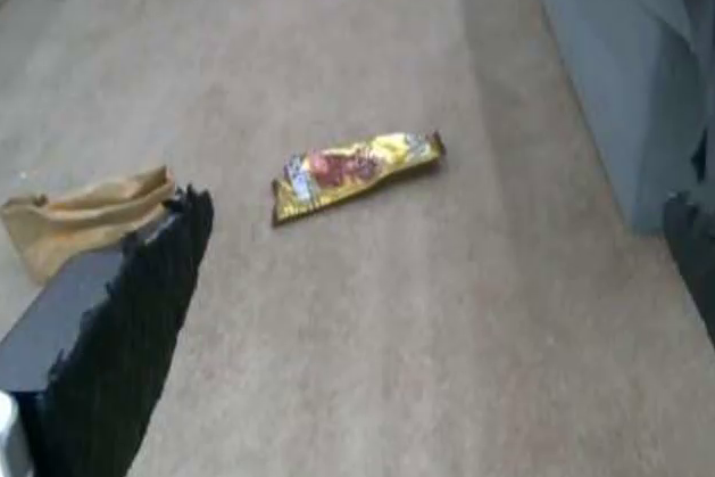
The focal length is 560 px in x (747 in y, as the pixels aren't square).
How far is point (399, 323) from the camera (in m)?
0.519
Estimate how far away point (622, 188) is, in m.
0.553
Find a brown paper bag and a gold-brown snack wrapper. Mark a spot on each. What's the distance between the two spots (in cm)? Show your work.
Brown paper bag: at (96, 215), depth ≈ 60.7 cm
Gold-brown snack wrapper: at (319, 179), depth ≈ 64.5 cm
Offset across the image ≈ 24.4 cm
Depth offset = 64.5 - 60.7 = 3.8 cm
Total distance = √(offset across the image² + depth offset²) = √(24.4² + 3.8²) = 24.7 cm
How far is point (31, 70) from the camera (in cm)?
95.6
